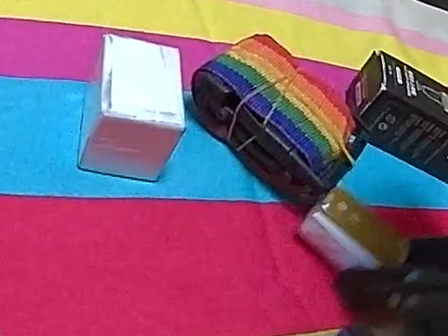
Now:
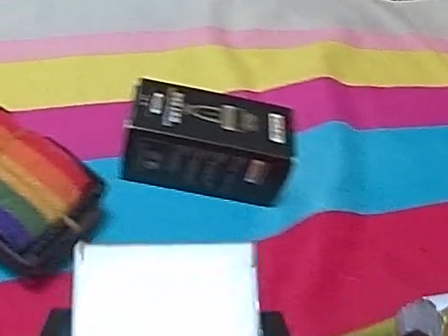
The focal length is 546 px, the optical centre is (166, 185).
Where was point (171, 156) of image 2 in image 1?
[403, 122]
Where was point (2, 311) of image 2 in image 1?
[272, 231]
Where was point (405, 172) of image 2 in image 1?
out of view
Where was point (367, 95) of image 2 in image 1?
out of view
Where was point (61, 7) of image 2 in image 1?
out of view
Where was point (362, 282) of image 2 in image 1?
out of view
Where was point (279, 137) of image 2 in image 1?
out of view
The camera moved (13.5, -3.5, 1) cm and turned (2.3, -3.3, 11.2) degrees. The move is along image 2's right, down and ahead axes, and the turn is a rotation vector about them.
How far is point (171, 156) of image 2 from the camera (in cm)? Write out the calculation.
Same point in image 1: (403, 122)
Lens distortion: too large to triangulate
Depth by eye ≈ 26.3 cm
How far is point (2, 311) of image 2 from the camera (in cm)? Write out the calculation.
Same point in image 1: (272, 231)
Lens distortion: too large to triangulate
Depth by eye ≈ 22.3 cm
